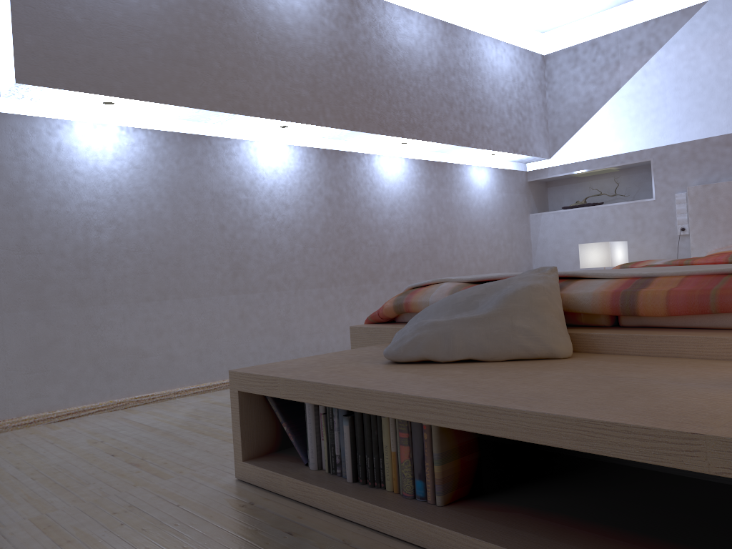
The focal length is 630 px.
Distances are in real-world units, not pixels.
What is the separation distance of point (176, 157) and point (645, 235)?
329cm

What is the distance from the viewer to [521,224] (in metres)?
5.16

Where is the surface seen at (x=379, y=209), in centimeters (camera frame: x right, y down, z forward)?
(9, -42, 408)

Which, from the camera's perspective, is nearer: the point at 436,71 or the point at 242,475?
the point at 242,475

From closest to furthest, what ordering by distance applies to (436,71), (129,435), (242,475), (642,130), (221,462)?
(242,475)
(221,462)
(129,435)
(436,71)
(642,130)

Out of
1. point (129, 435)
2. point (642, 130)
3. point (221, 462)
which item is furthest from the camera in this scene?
point (642, 130)

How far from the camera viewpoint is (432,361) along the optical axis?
1.70 metres

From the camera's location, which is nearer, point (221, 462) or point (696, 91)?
point (221, 462)

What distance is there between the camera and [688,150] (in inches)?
170

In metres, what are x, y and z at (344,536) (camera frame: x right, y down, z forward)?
(-0.05, 0.55, 1.34)

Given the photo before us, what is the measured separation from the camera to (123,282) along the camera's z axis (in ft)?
9.64

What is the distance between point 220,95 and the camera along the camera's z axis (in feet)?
10.1

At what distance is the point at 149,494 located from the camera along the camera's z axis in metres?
1.69

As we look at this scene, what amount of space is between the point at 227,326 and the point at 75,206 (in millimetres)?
941

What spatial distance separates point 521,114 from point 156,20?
9.52ft

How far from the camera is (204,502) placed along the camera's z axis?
1603mm

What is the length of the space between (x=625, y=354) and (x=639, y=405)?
1.92ft

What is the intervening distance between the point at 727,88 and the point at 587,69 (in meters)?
1.02

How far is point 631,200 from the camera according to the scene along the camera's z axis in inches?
194

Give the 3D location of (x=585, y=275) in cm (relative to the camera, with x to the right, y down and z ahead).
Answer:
(66, 0, 191)

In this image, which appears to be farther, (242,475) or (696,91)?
(696,91)

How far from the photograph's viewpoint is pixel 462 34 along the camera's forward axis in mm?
4379

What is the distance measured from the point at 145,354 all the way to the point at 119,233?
58 cm
